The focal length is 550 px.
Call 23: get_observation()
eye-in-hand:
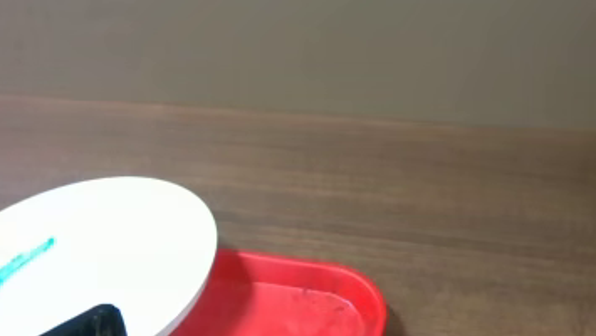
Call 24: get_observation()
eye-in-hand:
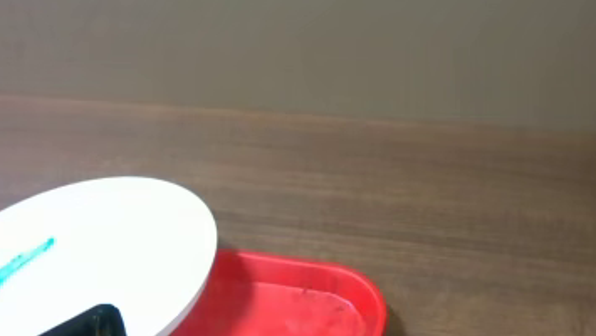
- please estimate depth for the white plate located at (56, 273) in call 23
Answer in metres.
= 0.408
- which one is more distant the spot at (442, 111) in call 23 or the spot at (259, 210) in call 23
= spot at (442, 111) in call 23
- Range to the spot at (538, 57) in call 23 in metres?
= 0.530
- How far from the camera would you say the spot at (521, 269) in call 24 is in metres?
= 0.378
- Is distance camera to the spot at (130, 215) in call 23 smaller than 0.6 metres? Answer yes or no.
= Yes.
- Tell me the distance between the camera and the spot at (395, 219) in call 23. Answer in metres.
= 0.448
